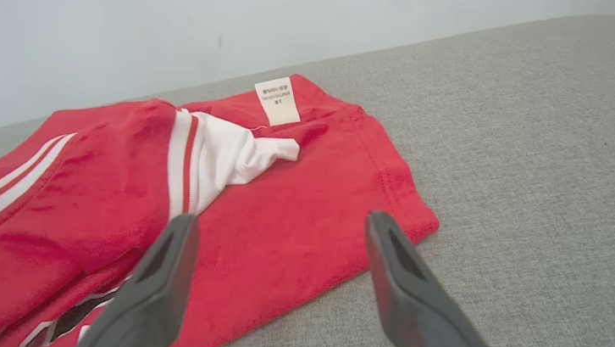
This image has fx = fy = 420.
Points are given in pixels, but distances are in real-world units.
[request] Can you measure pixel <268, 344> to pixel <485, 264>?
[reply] Approx. 4.2 inches
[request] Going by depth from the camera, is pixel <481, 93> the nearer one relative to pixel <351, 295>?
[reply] No
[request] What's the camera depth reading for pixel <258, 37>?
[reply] Approx. 23.4 inches
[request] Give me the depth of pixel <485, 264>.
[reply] Approx. 7.6 inches
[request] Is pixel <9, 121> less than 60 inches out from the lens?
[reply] Yes
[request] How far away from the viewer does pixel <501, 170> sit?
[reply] Approx. 9.5 inches
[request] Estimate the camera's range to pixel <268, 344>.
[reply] Approx. 7.0 inches
